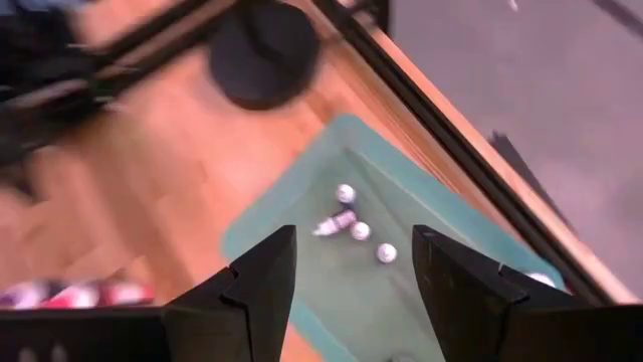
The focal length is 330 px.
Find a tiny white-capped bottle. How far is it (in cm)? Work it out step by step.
Position in the image: (345, 217)
Opposite edges: (313, 233), (354, 214)
Apparent size = sqrt((354 - 313)**2 + (233 - 214)**2) = 45 px
Physical size ~ 5.0 cm
Depth = focal length * physical size / apparent size = 330 * 5.0 / 45 = 36.7 cm
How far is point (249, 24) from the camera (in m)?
0.38
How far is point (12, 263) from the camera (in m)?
0.40
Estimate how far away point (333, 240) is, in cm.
36.3
